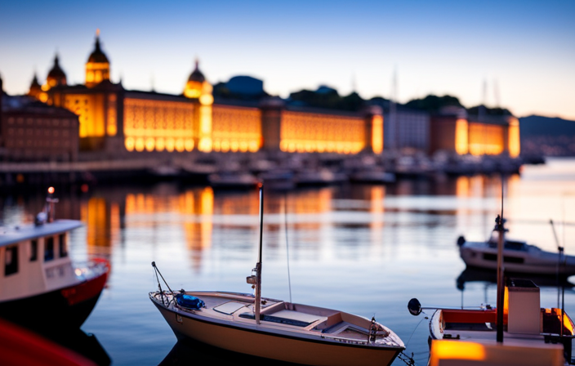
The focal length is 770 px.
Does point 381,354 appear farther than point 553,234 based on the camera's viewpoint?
No

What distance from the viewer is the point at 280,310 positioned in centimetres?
1397

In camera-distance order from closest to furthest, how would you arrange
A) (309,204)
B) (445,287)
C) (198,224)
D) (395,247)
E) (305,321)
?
1. (305,321)
2. (445,287)
3. (395,247)
4. (198,224)
5. (309,204)

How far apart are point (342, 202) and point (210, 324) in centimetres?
5081

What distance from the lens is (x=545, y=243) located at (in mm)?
34844

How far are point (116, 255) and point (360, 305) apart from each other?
42.1ft

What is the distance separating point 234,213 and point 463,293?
3049cm

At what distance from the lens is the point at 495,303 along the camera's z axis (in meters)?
19.4

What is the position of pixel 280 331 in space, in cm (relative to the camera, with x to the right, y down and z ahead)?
(-11, 243, 1255)

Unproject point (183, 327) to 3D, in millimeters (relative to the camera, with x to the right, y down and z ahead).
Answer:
(-1896, 2624, 13961)

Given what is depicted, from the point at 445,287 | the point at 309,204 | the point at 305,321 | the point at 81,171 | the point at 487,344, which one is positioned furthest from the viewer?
the point at 81,171

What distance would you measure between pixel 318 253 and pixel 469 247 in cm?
678

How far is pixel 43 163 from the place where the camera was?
76.8 m

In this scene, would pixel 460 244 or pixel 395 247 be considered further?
pixel 395 247

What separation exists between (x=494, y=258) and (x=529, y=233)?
49.3 ft

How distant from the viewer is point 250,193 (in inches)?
2960

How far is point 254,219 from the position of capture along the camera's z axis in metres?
46.5

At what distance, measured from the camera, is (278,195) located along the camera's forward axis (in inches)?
2815

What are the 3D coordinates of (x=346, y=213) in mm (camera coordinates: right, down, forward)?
(4058, 2099, 52562)

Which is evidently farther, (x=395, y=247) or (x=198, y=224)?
(x=198, y=224)

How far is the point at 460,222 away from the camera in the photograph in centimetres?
4606

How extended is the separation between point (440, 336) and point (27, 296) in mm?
8609

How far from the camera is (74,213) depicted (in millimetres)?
48125
